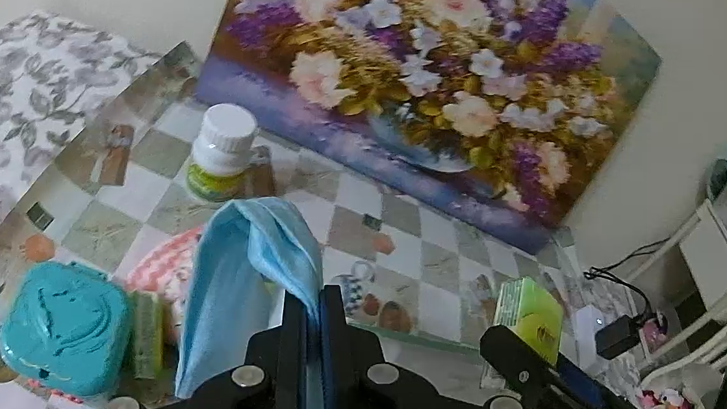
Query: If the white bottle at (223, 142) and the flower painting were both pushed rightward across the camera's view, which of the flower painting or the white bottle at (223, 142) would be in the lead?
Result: the flower painting
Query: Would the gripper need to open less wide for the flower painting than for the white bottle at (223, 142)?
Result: no
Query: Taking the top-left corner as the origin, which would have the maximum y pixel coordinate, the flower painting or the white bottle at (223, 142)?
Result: the white bottle
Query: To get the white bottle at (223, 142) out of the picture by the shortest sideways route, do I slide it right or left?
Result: left
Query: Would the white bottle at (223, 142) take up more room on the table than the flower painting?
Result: no
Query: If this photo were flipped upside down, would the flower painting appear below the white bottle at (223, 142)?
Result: yes
